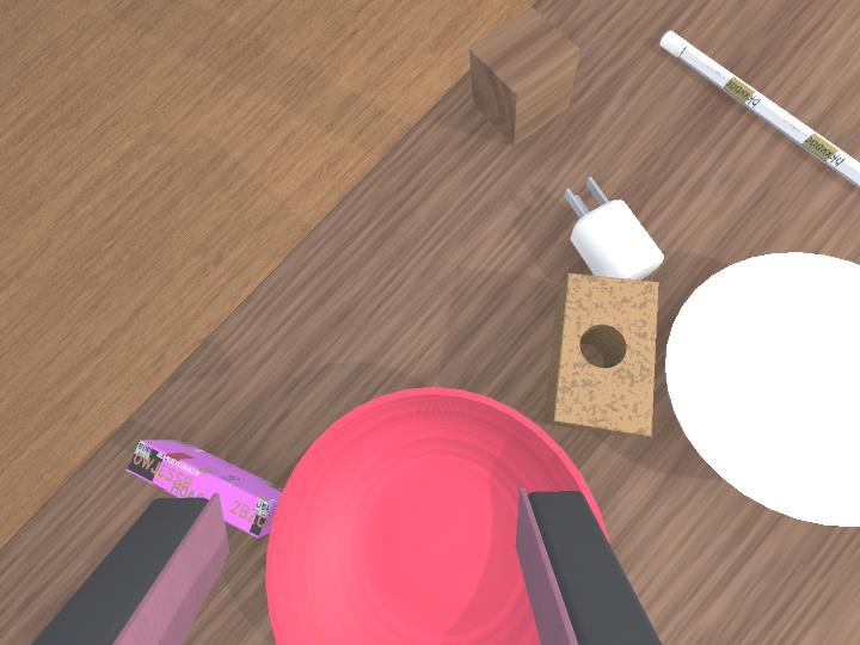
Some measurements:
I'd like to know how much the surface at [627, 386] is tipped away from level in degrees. 0
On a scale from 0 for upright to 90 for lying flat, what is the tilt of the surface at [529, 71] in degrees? 90
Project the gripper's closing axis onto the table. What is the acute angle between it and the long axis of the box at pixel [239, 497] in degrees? 22
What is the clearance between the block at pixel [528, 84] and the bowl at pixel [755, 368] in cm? 12.6
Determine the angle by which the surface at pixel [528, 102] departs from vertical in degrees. 0
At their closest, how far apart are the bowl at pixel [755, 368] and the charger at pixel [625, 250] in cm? 2.1
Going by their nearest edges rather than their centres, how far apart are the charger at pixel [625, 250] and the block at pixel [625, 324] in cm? 0.4
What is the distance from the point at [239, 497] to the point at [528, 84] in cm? 24.4
